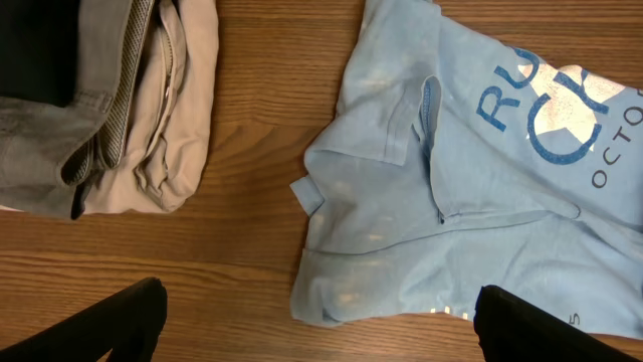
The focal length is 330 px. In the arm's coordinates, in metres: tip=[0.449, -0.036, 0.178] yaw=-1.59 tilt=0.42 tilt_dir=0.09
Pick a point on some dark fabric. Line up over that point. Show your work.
Dark fabric: at (38, 21)
Where the gripper would land: (332, 215)
Error right in the picture ≈ -0.151 m
Error up in the picture ≈ 0.113 m
Picture right, in the arm's axes = (cos(yaw), sin(yaw)) = (cos(-1.59), sin(-1.59)) = (-0.019, -1.000)
Picture up, in the arm's axes = (-sin(yaw), cos(yaw)) = (1.000, -0.019)
Move = error right × picture right + error up × picture up = -0.151 × (-0.019, -1.000) + 0.113 × (1.000, -0.019) = (0.116, 0.149) m
Goal = tip + move = (0.449, -0.036) + (0.116, 0.149) = (0.565, 0.113) m
Length of the move = √(0.116² + 0.149²) = 0.189 m
Already lined up (within 0.02 m)? 0.189 ≥ 0.02, so no
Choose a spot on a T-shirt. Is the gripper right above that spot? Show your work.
T-shirt: at (469, 191)
Where the gripper would land: (332, 215)
Error right in the picture ≈ 0.106 m
Error up in the picture ≈ 0.022 m
Picture right, in the arm's axes = (cos(yaw), sin(yaw)) = (cos(-1.59), sin(-1.59)) = (-0.019, -1.000)
Picture up, in the arm's axes = (-sin(yaw), cos(yaw)) = (1.000, -0.019)
Move = error right × picture right + error up × picture up = 0.106 × (-0.019, -1.000) + 0.022 × (1.000, -0.019) = (0.020, -0.106) m
Goal = tip + move = (0.449, -0.036) + (0.020, -0.106) = (0.469, -0.142) m
Length of the move = √(0.020² + (-0.106)²) = 0.108 m
Lined up (within 0.02 m)? 0.108 ≥ 0.02, so no
